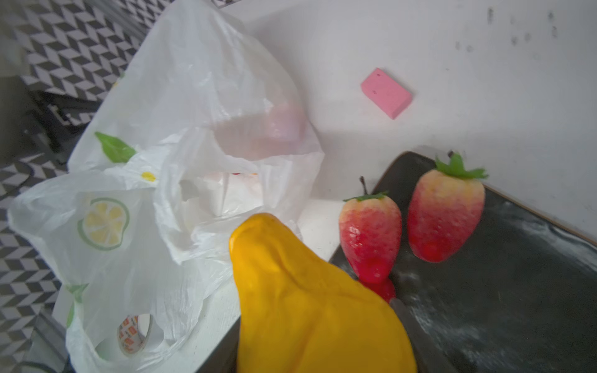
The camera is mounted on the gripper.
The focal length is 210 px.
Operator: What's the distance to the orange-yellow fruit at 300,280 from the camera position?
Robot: 7.1 centimetres
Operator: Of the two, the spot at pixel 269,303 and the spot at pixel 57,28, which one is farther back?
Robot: the spot at pixel 57,28
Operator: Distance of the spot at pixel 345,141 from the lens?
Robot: 26.6 centimetres
